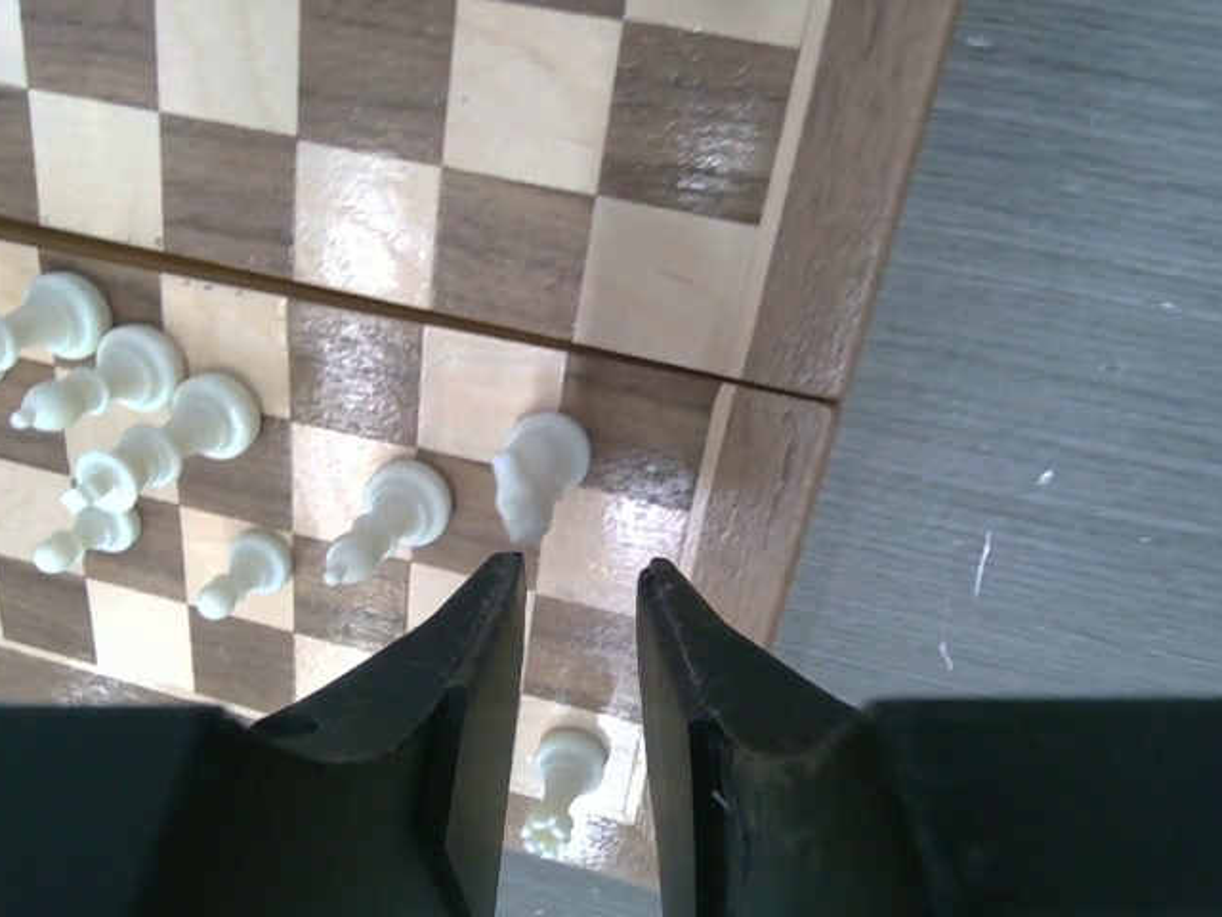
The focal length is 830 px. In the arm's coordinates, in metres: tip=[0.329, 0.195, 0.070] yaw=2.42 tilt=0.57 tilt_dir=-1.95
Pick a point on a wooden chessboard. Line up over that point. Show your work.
Wooden chessboard: at (598, 172)
Where the gripper would land: (607, 506)
Offset right in the image: about -0.001 m
Offset up in the image: about 0.067 m
Image right, in the arm's axes = (cos(yaw), sin(yaw)) = (cos(2.42), sin(2.42)) = (-0.751, 0.661)
Image up, in the arm's axes = (-sin(yaw), cos(yaw)) = (-0.661, -0.751)
Move = offset right * image right + offset up * image up = -0.001 * (-0.751, 0.661) + 0.067 * (-0.661, -0.751) = (-0.044, -0.051) m
Target = tip + move = (0.329, 0.195) + (-0.044, -0.051) = (0.285, 0.144) m
Length of the move = sqrt((-0.044)^2 + (-0.051)^2) = 0.067 m
Lined up to begin with (within 0.02 m)? 0.067 >= 0.02, so no
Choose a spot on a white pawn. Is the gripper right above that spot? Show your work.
White pawn: at (138, 373)
Where the gripper would land: (607, 506)
Offset right in the image: about -0.100 m
Offset up in the image: about 0.028 m
Image right, in the arm's axes = (cos(yaw), sin(yaw)) = (cos(2.42), sin(2.42)) = (-0.751, 0.661)
Image up, in the arm's axes = (-sin(yaw), cos(yaw)) = (-0.661, -0.751)
Move = offset right * image right + offset up * image up = -0.100 * (-0.751, 0.661) + 0.028 * (-0.661, -0.751) = (0.057, -0.087) m
Target = tip + move = (0.329, 0.195) + (0.057, -0.087) = (0.386, 0.108) m
Length of the move = sqrt(0.057^2 + (-0.087)^2) = 0.104 m
Lined up (within 0.02 m)? 0.104 >= 0.02, so no
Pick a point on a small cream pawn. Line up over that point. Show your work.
Small cream pawn: at (260, 554)
Where the gripper would land: (607, 506)
Offset right in the image: about -0.083 m
Offset up in the image: about -0.018 m
Image right, in the arm's axes = (cos(yaw), sin(yaw)) = (cos(2.42), sin(2.42)) = (-0.751, 0.661)
Image up, in the arm's axes = (-sin(yaw), cos(yaw)) = (-0.661, -0.751)
Move = offset right * image right + offset up * image up = -0.083 * (-0.751, 0.661) + (-0.018) * (-0.661, -0.751) = (0.074, -0.041) m
Target = tip + move = (0.329, 0.195) + (0.074, -0.041) = (0.403, 0.154) m
Length of the move = sqrt(0.074^2 + (-0.041)^2) = 0.085 m
Lined up to begin with (within 0.02 m)? 0.085 >= 0.02, so no
